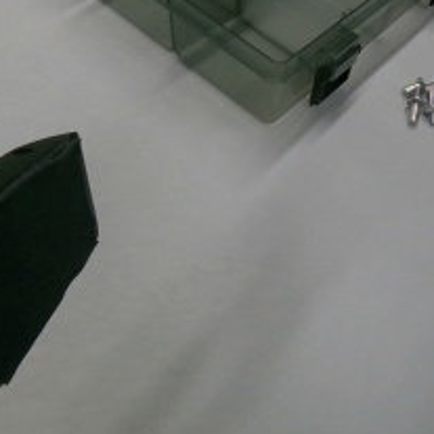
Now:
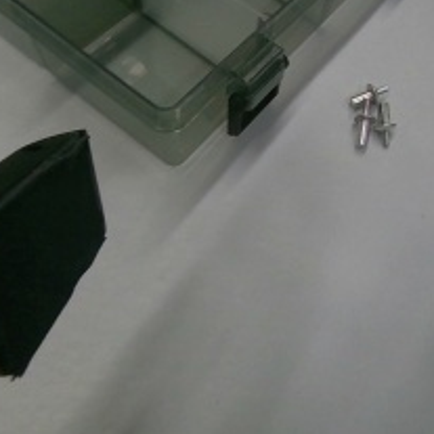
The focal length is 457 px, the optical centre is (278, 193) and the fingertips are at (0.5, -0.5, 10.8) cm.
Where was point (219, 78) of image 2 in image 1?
[310, 53]
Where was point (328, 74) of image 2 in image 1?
[384, 71]
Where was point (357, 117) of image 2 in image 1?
[410, 101]
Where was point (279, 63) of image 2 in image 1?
[355, 49]
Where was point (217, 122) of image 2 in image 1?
[300, 96]
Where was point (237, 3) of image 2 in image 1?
[327, 1]
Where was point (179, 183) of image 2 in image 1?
[269, 138]
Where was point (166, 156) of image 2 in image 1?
[262, 115]
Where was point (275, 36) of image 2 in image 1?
[353, 27]
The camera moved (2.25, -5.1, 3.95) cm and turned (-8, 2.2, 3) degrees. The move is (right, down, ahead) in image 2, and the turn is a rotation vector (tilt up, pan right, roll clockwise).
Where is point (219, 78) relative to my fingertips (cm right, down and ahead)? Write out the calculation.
Match in image 1: (310, 53)
Lens distortion: small
Without the rotation = (310, 53) rotated by (8, -2.2, -3) degrees = (284, -21)
Disparity in y = -21 - 78 = -99 px
Pixels from centre = -21 - 193 = -214 px
Depth = (focal length · move down - pixels from centre · move ahead) / disparity = (457 · (-5.1) - (-214) · 3.95) / (-99) = (-2330.7 - (-845.3)) / (-99) = -1485.4 / (-99) = 15.0 cm
Right of the camera = (x - centre x) · depth / focal length = (219 - 278) · 15.0 / 457 = -1.9 cm
Down from the camera = (y - centre y) · depth / focal length = (78 - 193) · 15.0 / 457 = -3.8 cm
From the fingertips = (right, down, depth) - fingertips = (-1.9, -3.8, 15.0) - (0.5, -0.5, 10.8) = (-2.4, -3.3, 4.2) cm
Between the fingers? no
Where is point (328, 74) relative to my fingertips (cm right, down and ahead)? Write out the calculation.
Match in image 1: (384, 71)
Lens distortion: small
Without the rotation = (384, 71) rotated by (8, -2.2, -3) degrees = (362, -4)
Disparity in y = -4 - 74 = -78 px
Pixels from centre = -4 - 193 = -197 px
Depth = (focal length · move down - pixels from centre · move ahead) / disparity = (457 · (-5.1) - (-197) · 3.95) / (-78) = (-2330.7 - (-778.15)) / (-78) = -1552.55 / (-78) = 19.9 cm
Right of the camera = (x - centre x) · depth / focal length = (328 - 278) · 19.9 / 457 = 2.2 cm
Down from the camera = (y - centre y) · depth / focal length = (74 - 193) · 19.9 / 457 = -5.2 cm
From the fingertips = (right, down, depth) - fingertips = (2.2, -5.2, 19.9) - (0.5, -0.5, 10.8) = (1.7, -4.7, 9.1) cm
Between the fingers? no
